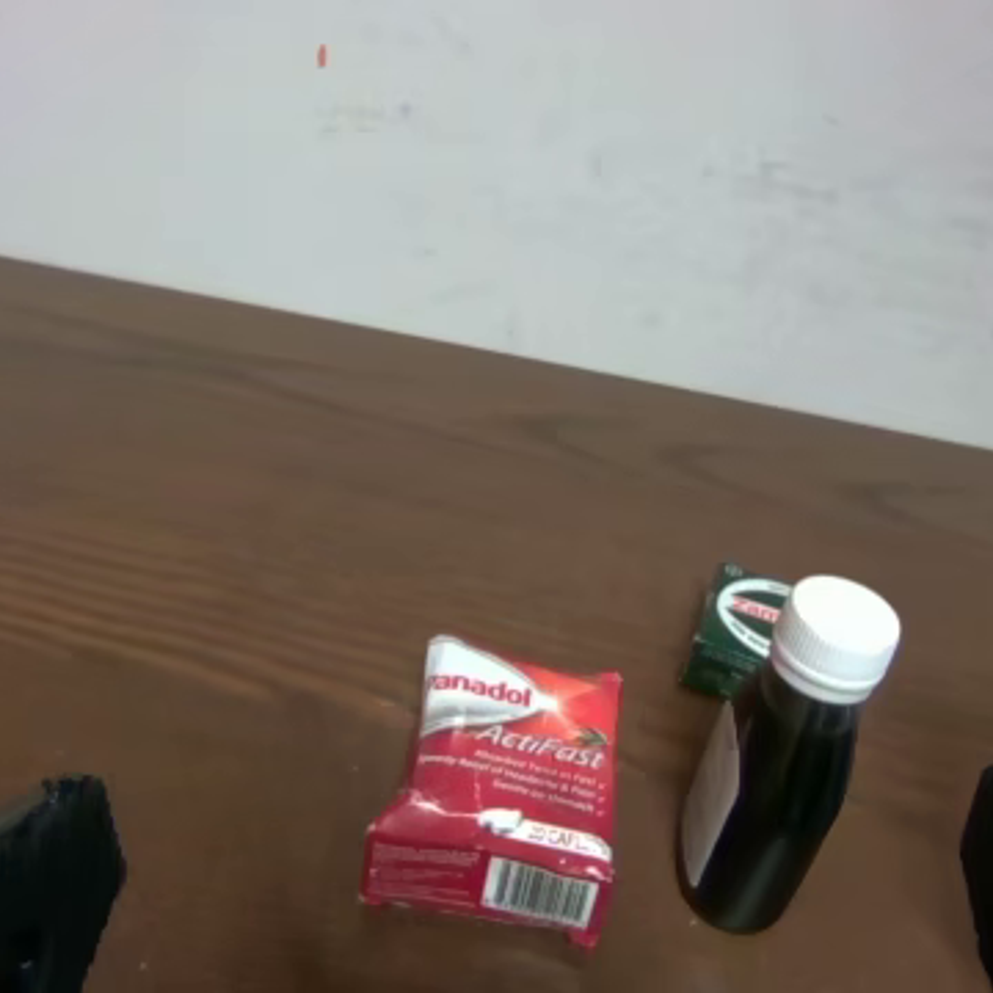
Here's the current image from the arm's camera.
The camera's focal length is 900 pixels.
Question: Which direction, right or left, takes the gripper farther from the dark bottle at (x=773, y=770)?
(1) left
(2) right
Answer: (1) left

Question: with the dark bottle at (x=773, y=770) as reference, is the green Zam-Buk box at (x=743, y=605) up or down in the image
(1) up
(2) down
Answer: (1) up

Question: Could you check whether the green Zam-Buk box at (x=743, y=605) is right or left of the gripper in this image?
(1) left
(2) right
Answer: (2) right

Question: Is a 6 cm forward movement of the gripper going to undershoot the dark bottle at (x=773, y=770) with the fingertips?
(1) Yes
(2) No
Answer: (1) Yes

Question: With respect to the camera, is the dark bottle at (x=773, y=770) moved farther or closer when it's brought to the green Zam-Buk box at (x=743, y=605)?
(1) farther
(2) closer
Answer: (1) farther

